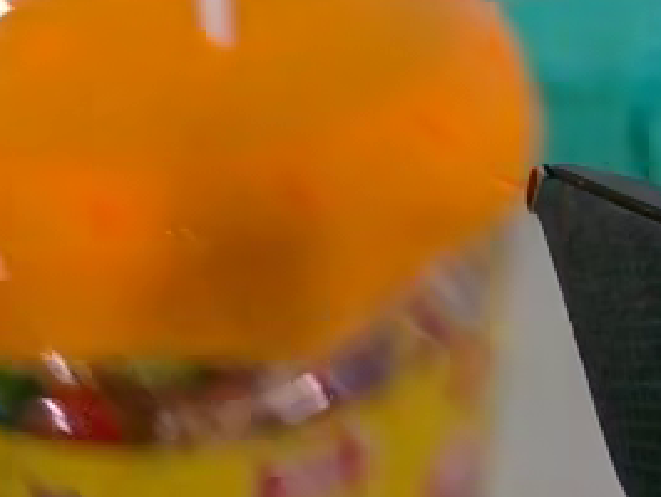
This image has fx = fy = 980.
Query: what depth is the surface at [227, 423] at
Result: 152 mm.
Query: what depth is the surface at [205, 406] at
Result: 153 mm.
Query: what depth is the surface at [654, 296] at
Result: 88 mm.
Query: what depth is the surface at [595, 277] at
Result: 99 mm.
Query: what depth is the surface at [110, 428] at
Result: 149 mm.
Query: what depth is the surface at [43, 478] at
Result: 154 mm.
